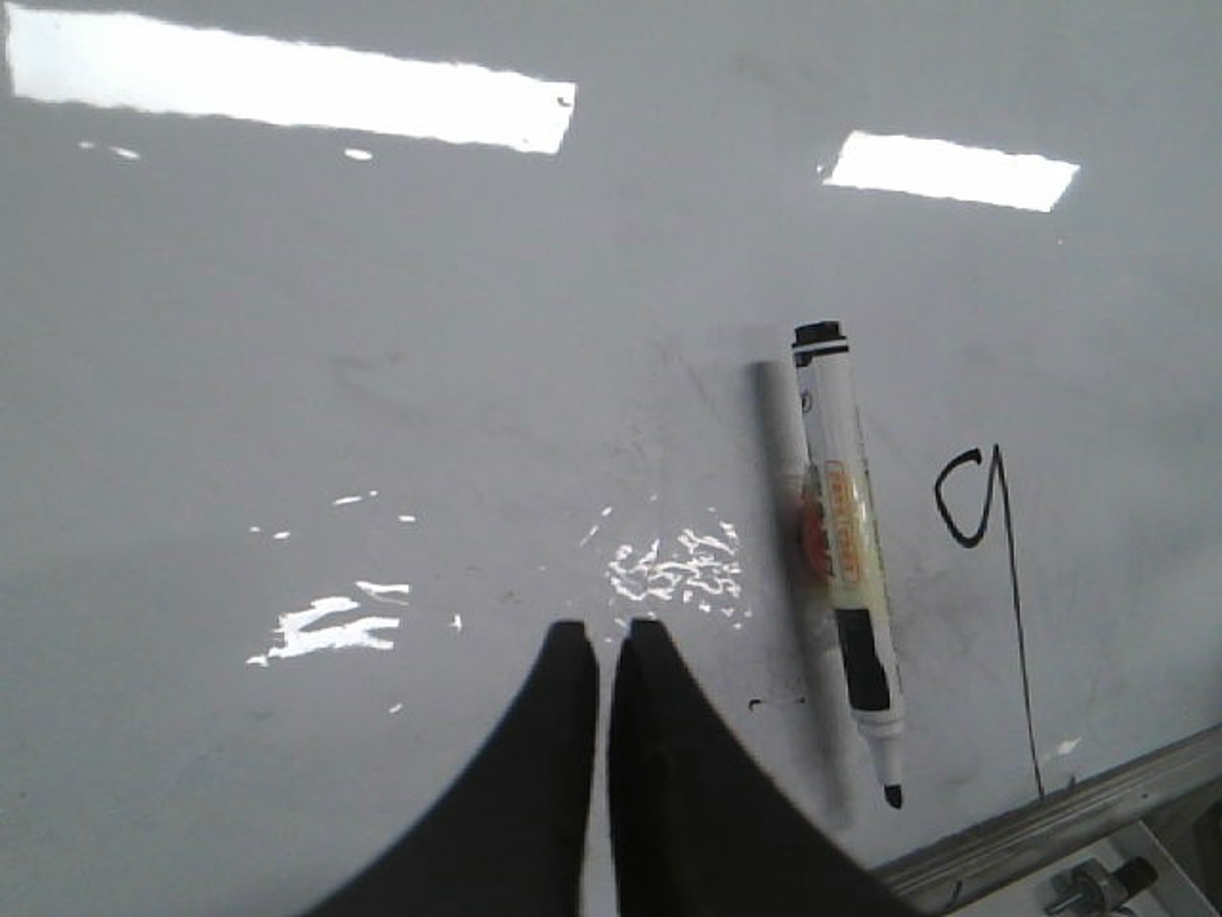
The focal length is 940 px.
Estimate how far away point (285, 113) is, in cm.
21.3
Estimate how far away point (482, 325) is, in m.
0.23
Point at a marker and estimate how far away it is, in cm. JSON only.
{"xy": [821, 348], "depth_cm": 26.8}
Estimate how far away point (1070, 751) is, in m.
0.35
